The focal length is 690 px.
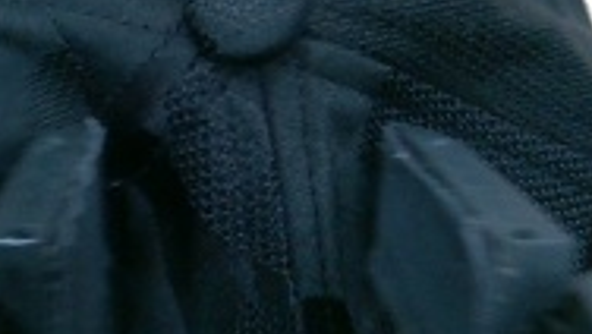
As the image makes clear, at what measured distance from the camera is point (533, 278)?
75 millimetres

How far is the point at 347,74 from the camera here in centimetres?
10.0

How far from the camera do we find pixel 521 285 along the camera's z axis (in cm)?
7.4

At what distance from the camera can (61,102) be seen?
97 mm

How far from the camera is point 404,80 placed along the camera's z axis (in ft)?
0.336

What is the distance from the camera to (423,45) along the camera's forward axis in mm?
103
